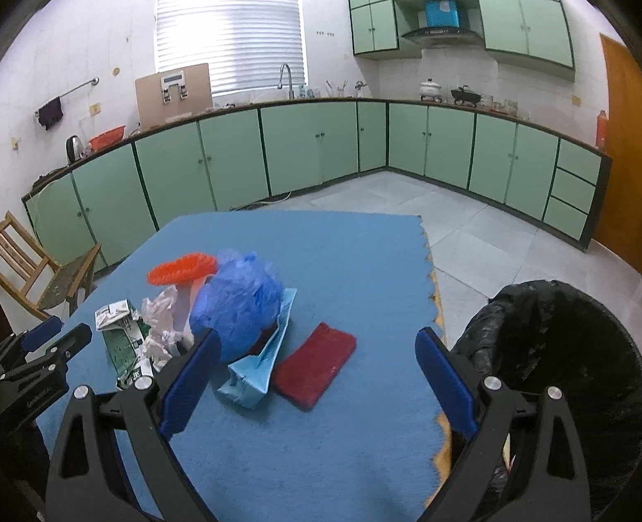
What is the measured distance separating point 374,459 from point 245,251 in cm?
34.2

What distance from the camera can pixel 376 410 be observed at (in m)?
0.179

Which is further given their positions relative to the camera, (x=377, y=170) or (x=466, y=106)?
(x=377, y=170)

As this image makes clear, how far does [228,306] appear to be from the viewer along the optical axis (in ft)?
0.576

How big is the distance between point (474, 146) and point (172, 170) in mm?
2231

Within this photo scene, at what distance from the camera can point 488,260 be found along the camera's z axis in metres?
1.143

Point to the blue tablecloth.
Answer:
(326, 257)

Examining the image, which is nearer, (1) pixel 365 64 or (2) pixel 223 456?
(2) pixel 223 456

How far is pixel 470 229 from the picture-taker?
1.411m

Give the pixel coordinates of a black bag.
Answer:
(565, 344)

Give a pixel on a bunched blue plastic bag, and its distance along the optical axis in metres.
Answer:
[240, 302], 0.179 metres

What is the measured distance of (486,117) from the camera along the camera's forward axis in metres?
1.406

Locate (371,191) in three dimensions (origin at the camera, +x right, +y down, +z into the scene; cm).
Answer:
(41.4, -56.3, 198.3)

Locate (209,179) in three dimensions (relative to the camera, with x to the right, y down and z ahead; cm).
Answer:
(-74.3, -54.9, 151.8)

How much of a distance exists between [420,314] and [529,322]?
15.8cm

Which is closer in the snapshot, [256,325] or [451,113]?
[256,325]

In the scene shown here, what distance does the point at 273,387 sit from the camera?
205 millimetres

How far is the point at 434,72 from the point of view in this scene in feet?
6.257

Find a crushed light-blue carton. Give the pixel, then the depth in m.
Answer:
[256,372], 0.173 m

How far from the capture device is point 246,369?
173 millimetres

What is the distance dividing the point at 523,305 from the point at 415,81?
289.5 centimetres
